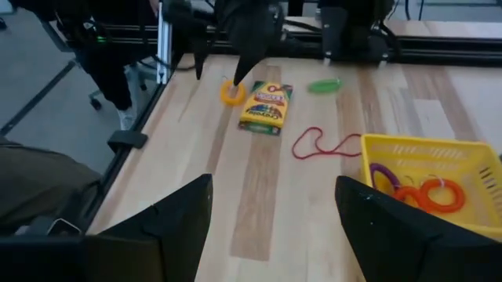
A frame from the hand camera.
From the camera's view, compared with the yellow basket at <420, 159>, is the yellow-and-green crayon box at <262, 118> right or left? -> Left
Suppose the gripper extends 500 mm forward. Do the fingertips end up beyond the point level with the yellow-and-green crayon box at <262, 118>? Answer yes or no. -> Yes
